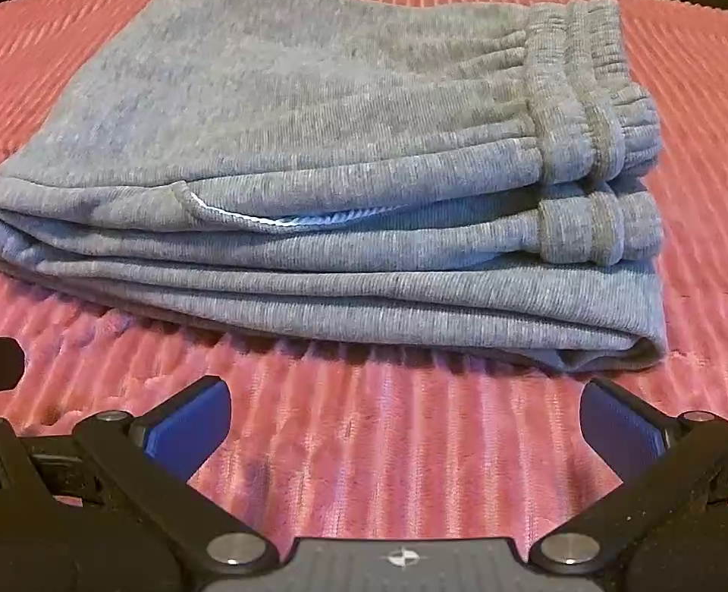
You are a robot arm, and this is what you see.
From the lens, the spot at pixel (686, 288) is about 0.221 meters away.
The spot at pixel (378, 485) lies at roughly 0.180 meters from the camera.
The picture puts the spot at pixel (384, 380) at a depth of 0.209 meters.
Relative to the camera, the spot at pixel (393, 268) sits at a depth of 0.201 meters.
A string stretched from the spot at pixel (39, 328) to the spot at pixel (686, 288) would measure 0.296 meters.
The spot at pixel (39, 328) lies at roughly 0.239 meters from the camera.
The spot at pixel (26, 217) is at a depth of 0.223 meters.
